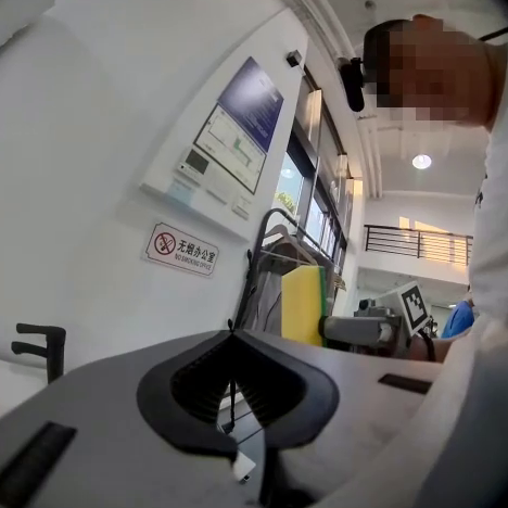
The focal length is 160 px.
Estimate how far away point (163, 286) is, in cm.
47.4
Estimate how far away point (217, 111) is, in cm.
47.1
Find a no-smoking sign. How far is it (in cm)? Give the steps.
Pixel: (180, 249)
Edge pixels: (176, 268), (188, 234)
Apparent size = √((188 - 176)² + (268 - 234)²) = 36 px
Real size ≈ 11.4 cm
Distance from the camera = focal length × real size / apparent size = 160 × 11.4 / 36 = 50.7 cm
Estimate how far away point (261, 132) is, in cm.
62.6
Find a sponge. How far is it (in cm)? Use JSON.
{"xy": [304, 303], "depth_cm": 17.6}
